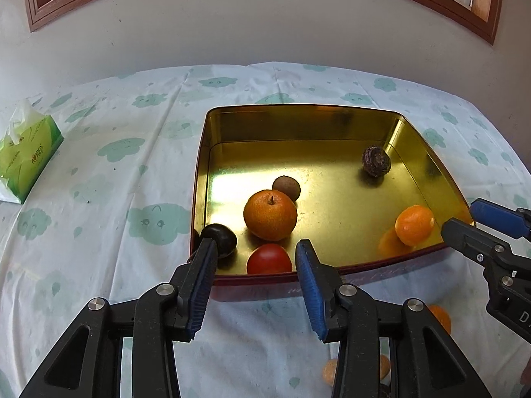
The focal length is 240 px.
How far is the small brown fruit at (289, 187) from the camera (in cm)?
20.7
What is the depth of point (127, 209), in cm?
20.6
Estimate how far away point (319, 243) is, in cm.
18.9
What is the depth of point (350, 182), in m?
0.23
